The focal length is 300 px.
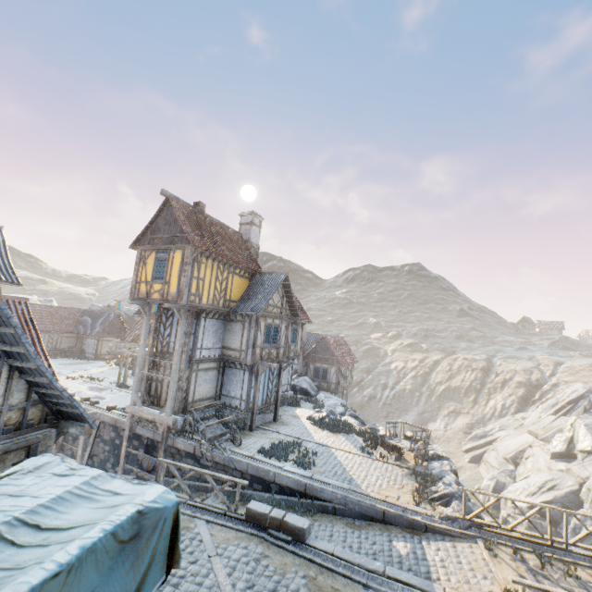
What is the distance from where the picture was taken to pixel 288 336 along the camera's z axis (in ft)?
77.5

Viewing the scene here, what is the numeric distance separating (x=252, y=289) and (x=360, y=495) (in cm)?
1265

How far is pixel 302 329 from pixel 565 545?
18.7 meters

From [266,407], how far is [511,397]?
47.0 m

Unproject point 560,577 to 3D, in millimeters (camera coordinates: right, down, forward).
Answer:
(7493, 7992, 8398)

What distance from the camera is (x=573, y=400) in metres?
34.8

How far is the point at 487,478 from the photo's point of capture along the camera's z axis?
32.2 m

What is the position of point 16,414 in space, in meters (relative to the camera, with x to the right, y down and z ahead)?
(-5.85, 2.48, 6.19)

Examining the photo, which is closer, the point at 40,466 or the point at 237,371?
the point at 40,466

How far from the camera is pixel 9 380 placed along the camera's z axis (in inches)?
236

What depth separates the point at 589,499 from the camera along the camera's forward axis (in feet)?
75.6

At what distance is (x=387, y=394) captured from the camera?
54844 mm

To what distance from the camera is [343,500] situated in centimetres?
1158

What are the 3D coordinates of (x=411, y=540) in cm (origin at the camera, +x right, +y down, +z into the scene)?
(387, 823, 995)

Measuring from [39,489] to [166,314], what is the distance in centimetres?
1348

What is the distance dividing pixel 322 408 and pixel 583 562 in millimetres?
16501

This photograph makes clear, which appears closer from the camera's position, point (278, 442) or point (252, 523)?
point (252, 523)

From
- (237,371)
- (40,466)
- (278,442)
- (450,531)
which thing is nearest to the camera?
(40,466)

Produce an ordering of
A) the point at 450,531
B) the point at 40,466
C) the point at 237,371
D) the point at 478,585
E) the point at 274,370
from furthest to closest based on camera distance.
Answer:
the point at 274,370, the point at 237,371, the point at 450,531, the point at 478,585, the point at 40,466

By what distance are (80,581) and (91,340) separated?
40.6 metres

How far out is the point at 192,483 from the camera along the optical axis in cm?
1460

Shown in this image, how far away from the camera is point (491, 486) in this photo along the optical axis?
102 feet

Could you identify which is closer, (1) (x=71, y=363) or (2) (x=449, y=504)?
(2) (x=449, y=504)
